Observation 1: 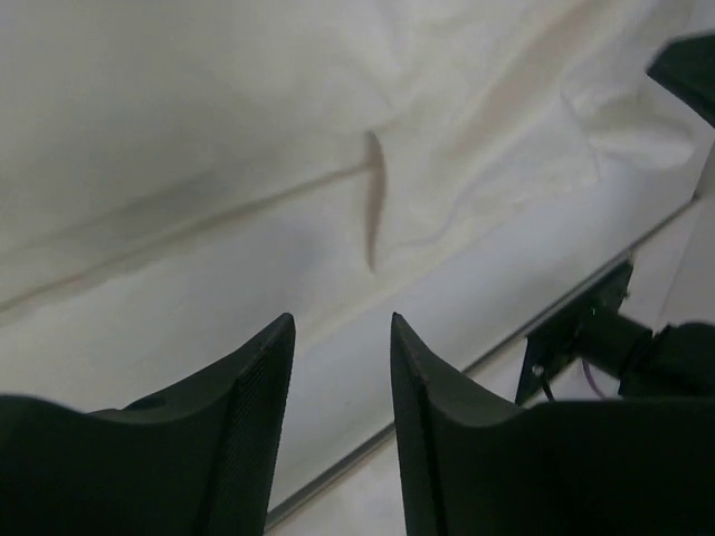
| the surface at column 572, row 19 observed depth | 249 mm. |
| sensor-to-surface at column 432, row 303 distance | 293 mm. |
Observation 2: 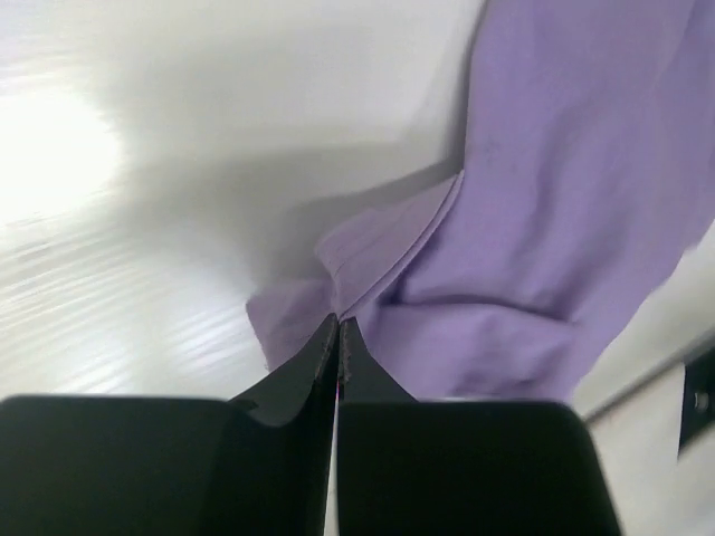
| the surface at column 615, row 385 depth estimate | 394 mm. |
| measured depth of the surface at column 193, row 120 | 196 mm. |
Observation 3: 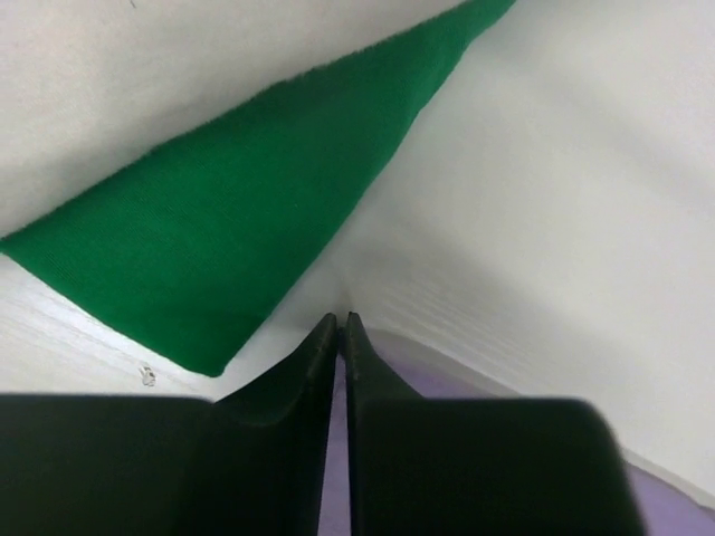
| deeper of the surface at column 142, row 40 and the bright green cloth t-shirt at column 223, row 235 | The bright green cloth t-shirt at column 223, row 235. |
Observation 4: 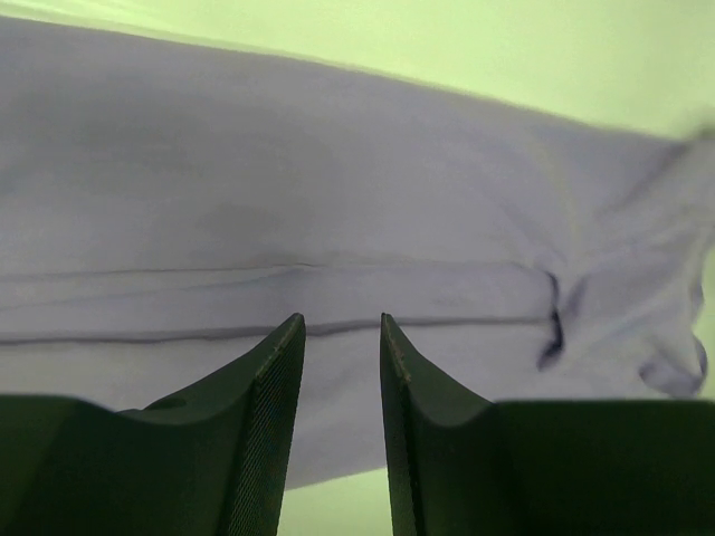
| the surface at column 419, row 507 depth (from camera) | 66 mm. |
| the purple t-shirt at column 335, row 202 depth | 240 mm. |
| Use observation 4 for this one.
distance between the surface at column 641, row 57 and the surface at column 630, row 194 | 106 mm. |
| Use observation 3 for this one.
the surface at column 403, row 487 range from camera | 30 mm. |
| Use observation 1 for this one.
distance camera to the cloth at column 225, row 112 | 154 mm. |
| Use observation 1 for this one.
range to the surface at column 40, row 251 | 138 mm. |
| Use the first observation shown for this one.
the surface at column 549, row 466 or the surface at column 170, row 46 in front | The surface at column 549, row 466. |
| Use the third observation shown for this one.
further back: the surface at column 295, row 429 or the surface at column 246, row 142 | The surface at column 246, row 142. |
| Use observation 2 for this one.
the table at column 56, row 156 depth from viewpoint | 178 mm. |
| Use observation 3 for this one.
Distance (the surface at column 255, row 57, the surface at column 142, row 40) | 17 mm. |
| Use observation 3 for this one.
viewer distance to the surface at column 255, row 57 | 72 mm. |
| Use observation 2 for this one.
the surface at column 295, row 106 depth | 212 mm. |
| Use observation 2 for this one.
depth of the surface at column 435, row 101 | 242 mm. |
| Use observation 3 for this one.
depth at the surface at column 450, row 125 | 139 mm. |
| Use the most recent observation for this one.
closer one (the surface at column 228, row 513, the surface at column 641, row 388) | The surface at column 228, row 513. |
